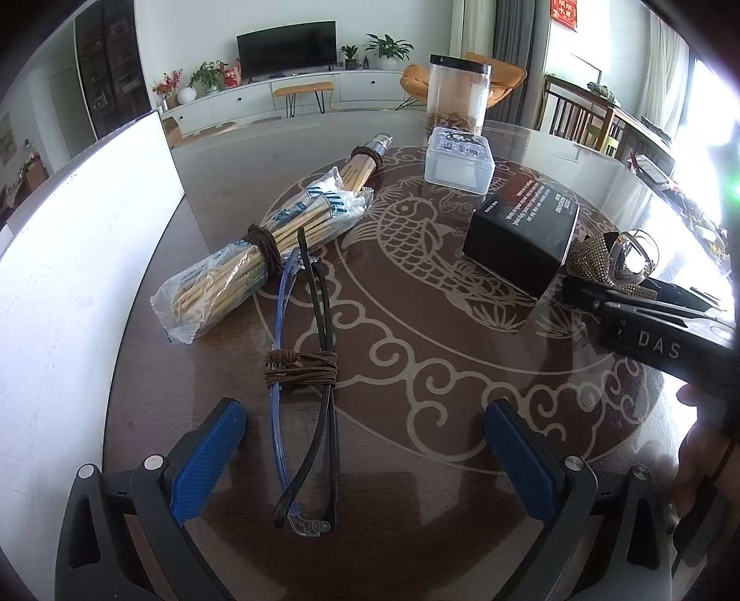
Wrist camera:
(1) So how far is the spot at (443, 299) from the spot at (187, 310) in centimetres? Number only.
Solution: 13.4
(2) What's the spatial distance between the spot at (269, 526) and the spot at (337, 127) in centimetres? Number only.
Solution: 42.4
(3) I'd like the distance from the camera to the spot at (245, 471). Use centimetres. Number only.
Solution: 10.0
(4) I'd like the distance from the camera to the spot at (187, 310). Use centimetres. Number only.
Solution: 12.3
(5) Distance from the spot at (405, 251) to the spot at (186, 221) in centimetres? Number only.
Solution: 18.9
